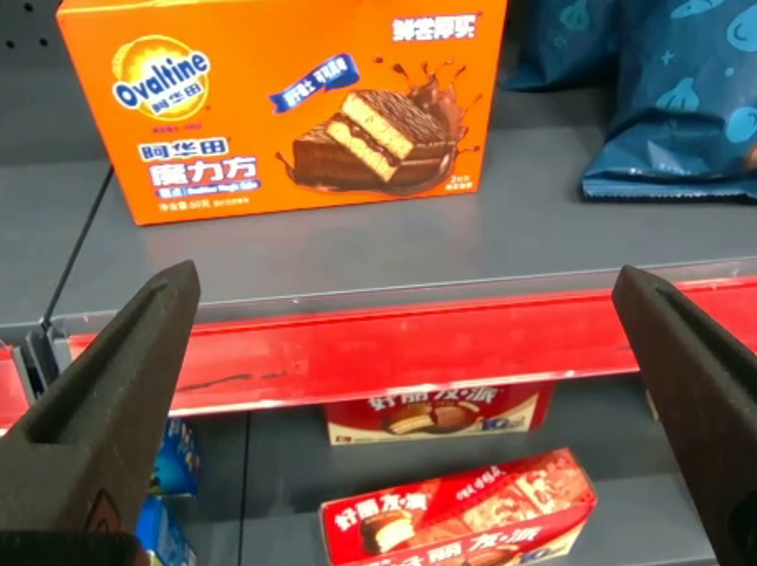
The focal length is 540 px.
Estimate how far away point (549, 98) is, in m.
0.411
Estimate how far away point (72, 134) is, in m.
0.373
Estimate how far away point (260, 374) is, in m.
0.264
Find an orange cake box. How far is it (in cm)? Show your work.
Position in the image: (280, 105)
Endpoints: (93, 112), (489, 112)
Apparent size = 489 - 93 = 396 px
Actual size ~ 20.4 cm
Depth = focal length * actual size / apparent size = 540 * 20.4 / 396 = 27.8 cm
